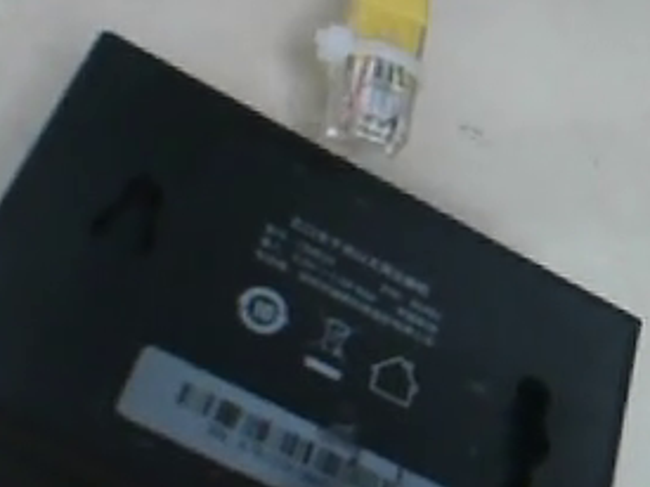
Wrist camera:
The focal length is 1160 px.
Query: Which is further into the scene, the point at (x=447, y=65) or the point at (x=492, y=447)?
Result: the point at (x=447, y=65)
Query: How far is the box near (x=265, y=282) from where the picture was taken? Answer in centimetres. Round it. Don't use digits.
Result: thirteen centimetres
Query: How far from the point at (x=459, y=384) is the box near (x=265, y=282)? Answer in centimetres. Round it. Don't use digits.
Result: three centimetres
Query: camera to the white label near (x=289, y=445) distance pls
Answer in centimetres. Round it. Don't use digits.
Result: twelve centimetres
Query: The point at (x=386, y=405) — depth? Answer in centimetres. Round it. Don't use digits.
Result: thirteen centimetres
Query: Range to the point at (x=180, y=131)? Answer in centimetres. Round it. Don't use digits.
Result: fourteen centimetres
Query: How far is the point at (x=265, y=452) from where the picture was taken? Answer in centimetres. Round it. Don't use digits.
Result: twelve centimetres
